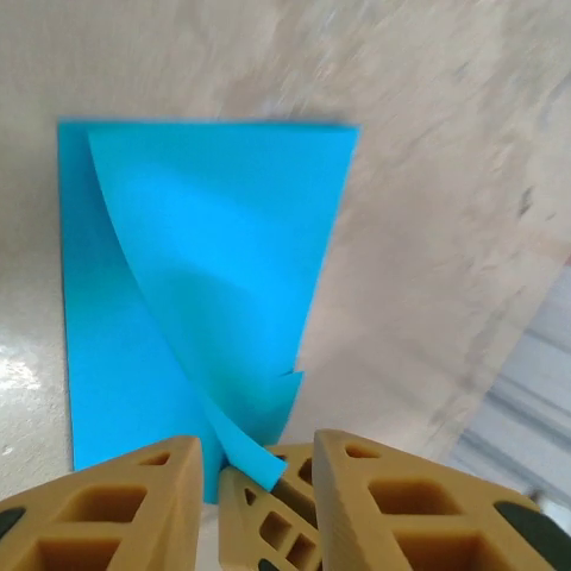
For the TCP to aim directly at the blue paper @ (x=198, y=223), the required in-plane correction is 1 centimetre to the left and 3 centimetres up.
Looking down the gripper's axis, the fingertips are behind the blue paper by 5 centimetres.
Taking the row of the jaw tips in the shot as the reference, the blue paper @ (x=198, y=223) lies above it.
